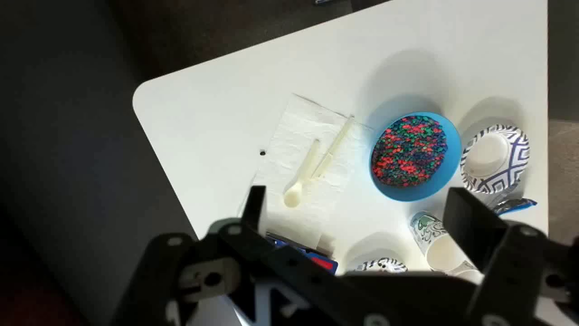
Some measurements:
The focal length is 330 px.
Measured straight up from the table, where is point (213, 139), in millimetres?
around 0 mm
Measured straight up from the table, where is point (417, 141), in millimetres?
around 37 mm
